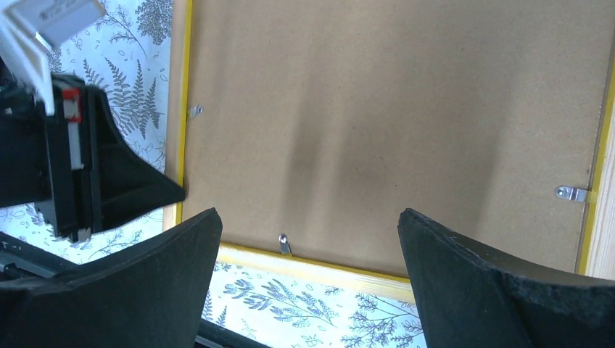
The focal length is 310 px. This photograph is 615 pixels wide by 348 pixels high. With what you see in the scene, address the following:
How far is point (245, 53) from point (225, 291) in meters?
0.22

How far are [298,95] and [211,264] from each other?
6.55 inches

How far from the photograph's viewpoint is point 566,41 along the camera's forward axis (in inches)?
8.00

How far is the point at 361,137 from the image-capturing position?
0.810ft

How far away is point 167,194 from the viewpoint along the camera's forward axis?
0.27 m

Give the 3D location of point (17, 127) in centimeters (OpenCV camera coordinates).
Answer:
(-16.5, -2.8, 17.5)

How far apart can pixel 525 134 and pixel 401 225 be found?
0.446ft

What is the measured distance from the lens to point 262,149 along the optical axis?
27.3cm

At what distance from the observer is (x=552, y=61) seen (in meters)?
0.21

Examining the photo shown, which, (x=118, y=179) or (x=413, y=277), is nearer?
(x=413, y=277)

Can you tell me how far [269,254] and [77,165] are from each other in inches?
6.17

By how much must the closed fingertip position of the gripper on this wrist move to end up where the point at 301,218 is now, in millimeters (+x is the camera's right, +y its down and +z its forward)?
(-7, 16, 117)

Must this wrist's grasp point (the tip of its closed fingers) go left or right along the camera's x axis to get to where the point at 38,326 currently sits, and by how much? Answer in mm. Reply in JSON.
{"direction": "left", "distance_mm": 46}

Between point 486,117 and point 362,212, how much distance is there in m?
0.11

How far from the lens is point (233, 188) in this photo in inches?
11.20

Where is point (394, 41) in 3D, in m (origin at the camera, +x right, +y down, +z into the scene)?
(0.063, -0.102, 0.235)

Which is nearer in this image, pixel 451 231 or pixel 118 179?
pixel 451 231

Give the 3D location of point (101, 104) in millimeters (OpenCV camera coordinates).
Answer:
(-132, -46, 196)

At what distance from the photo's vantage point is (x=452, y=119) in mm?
227

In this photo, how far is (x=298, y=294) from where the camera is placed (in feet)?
0.89

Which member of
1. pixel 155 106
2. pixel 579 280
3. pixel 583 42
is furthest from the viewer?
pixel 155 106

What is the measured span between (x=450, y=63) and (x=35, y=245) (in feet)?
1.58

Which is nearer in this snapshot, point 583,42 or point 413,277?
point 413,277

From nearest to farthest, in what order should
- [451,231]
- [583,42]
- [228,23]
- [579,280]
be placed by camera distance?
[579,280]
[451,231]
[583,42]
[228,23]

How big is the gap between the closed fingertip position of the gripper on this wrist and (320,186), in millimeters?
111

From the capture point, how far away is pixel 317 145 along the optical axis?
258 millimetres

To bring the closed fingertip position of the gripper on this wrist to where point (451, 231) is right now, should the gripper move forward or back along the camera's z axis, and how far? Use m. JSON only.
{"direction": "back", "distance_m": 0.040}
